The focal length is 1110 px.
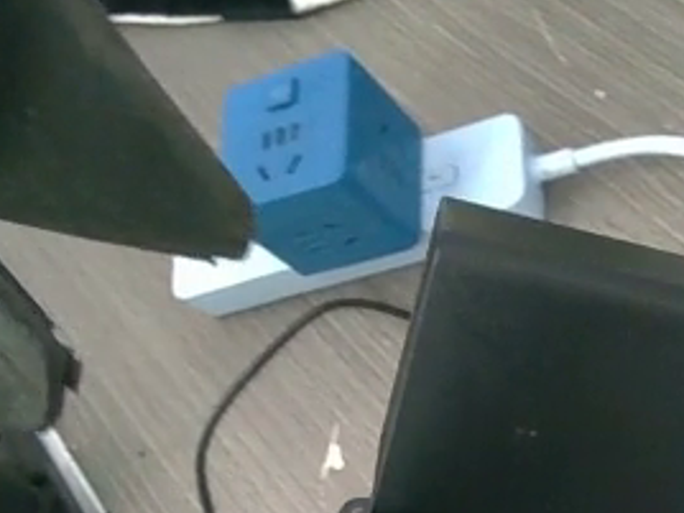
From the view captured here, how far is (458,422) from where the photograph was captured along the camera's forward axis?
4.63 inches

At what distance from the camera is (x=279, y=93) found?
43.5cm

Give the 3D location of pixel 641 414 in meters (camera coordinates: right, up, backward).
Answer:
(0.033, -0.017, -0.116)

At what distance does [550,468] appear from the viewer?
118mm

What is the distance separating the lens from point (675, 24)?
461 millimetres

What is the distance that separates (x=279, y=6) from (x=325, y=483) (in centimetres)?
25.3

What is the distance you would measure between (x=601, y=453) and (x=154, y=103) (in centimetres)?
14.2

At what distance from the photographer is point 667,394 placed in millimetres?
116

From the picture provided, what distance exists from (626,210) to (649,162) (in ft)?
0.07

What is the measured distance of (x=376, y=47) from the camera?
0.55m

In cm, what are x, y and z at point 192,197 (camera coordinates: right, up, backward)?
(-3.0, 1.1, -23.4)

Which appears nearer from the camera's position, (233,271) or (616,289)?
(616,289)

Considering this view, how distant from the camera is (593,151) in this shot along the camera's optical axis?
0.44 meters

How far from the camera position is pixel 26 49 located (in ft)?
0.76

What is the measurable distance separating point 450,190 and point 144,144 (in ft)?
0.77

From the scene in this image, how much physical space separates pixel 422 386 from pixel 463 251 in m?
0.01

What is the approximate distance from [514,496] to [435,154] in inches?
13.84

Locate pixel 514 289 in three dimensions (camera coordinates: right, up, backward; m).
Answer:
(0.018, -0.004, -0.114)

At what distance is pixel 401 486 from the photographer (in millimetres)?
120
